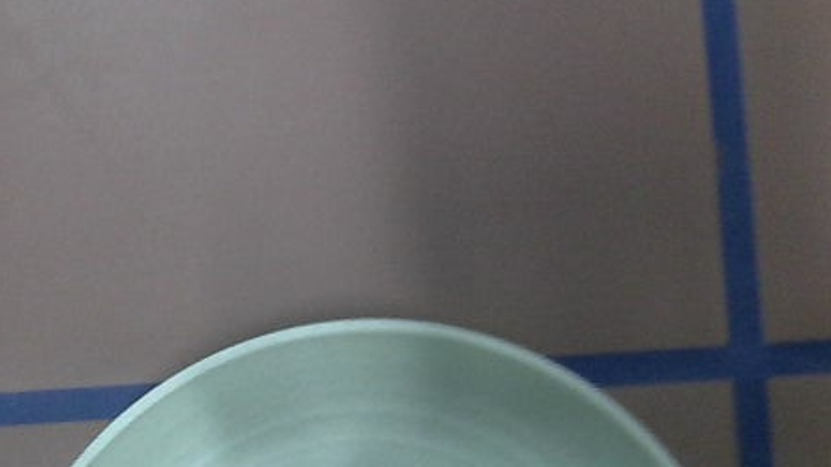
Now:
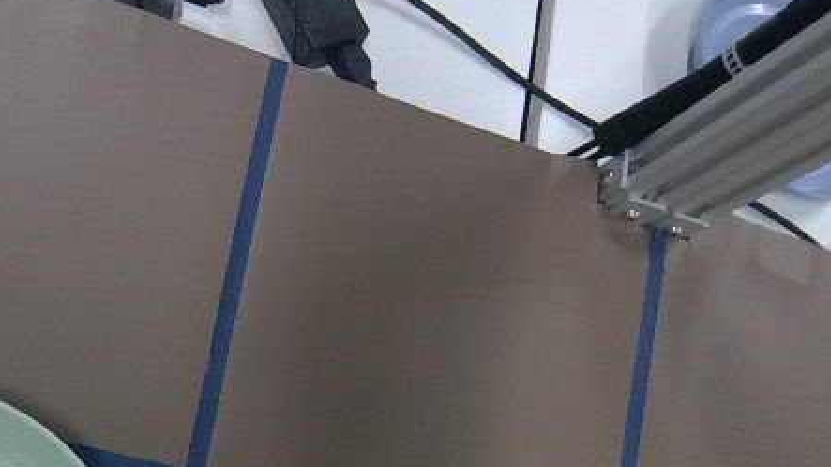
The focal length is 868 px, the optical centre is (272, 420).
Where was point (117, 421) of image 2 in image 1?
[593, 302]
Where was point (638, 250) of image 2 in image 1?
out of view
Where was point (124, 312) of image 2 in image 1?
[551, 122]
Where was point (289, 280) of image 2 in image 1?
out of view
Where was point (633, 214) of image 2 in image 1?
out of view
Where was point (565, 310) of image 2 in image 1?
out of view
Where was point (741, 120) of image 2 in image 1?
out of view
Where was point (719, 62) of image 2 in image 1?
out of view
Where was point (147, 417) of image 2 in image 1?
[639, 281]
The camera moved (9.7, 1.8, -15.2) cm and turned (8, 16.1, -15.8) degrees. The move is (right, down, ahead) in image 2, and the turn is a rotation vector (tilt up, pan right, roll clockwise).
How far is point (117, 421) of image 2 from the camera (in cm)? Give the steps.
Same point in image 1: (593, 302)
Lens distortion: small
Without the rotation = (593, 302) rotated by (-8, -16.1, 15.8) degrees = (340, 480)
Disparity in x = 340 − 117 = 223 px
Pixels from centre = 340 − 272 = 68 px
Depth = (focal length × move right − pixels from centre × move ahead) ÷ disparity = (868 × 9.7 − 68 × (-15.2)) ÷ 223 = (8419.6 − (-1033.6)) ÷ 223 = 9453.2 ÷ 223 = 42.4 cm
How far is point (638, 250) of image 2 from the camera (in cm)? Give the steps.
Same point in image 1: out of view, so can't triangulate
Depth by eye ≈ 52.4 cm
